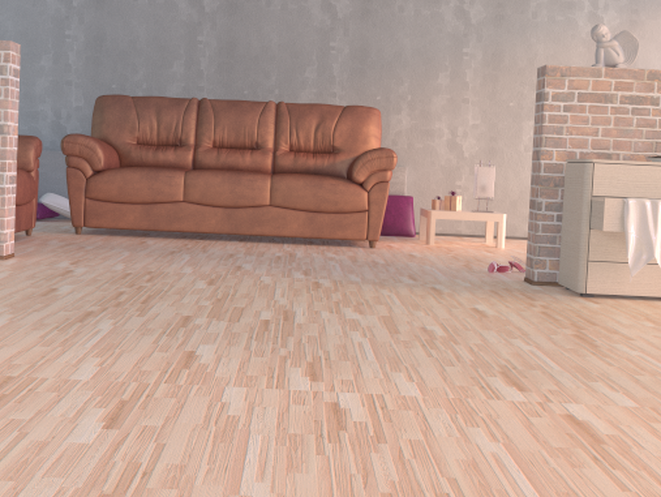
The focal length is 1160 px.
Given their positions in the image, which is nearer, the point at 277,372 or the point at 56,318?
the point at 277,372

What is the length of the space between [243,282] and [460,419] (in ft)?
8.65

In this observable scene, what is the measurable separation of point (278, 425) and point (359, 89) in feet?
22.9

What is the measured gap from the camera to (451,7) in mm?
9130

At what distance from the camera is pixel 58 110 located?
910 centimetres

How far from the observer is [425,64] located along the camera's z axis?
30.1 ft

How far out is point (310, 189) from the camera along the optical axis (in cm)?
745

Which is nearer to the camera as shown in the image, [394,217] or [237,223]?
[237,223]

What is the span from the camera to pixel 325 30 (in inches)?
359

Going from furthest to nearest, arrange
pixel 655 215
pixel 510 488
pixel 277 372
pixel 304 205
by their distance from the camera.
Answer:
pixel 304 205 > pixel 655 215 > pixel 277 372 > pixel 510 488

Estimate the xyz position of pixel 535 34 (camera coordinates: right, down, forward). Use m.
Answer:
(1.61, -1.69, 9.17)

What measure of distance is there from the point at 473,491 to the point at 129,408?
83 cm

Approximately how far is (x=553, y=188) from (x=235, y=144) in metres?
3.11

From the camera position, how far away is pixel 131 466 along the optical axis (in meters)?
2.02

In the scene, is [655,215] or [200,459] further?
[655,215]

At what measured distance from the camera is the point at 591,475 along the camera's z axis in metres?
2.14

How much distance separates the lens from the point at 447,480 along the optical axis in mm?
2046

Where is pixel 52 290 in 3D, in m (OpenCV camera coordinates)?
(-1.08, 0.16, 4.45)

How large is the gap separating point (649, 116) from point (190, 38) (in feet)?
14.8

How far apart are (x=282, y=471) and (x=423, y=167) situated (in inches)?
287

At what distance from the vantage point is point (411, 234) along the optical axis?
29.1ft

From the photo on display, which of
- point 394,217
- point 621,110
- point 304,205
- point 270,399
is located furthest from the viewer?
point 394,217

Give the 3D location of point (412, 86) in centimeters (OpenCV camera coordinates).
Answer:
(65, -128, 917)
